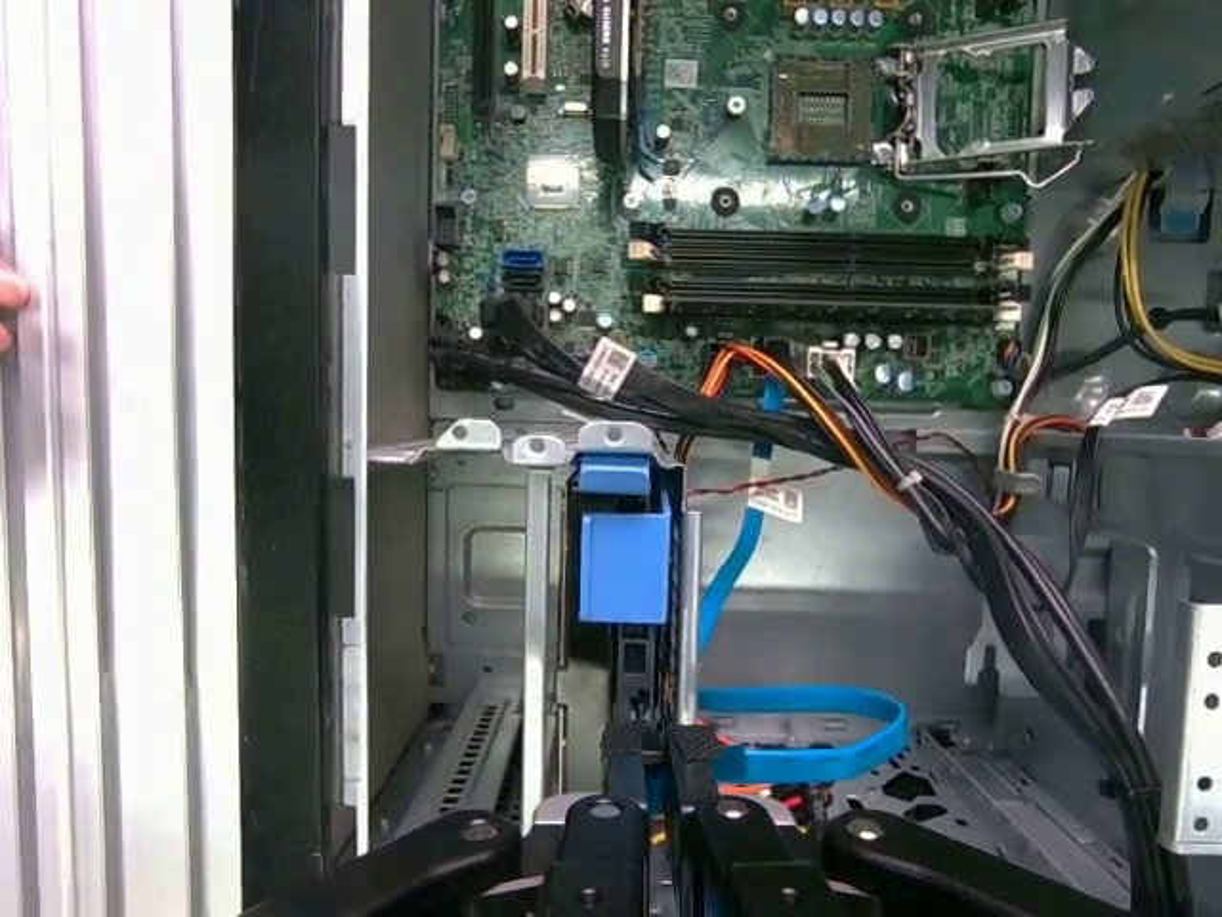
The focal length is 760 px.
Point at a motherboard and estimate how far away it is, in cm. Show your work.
Pixel: (663, 170)
Edges: (434, 187), (1026, 205)
Apparent size = sqrt((1026 - 434)**2 + (205 - 187)**2) = 592 px
Physical size ~ 24.5 cm
Depth = focal length * physical size / apparent size = 760 * 24.5 / 592 = 31.5 cm
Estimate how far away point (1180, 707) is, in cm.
17.9
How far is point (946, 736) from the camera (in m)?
0.34
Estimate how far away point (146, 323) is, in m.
0.34
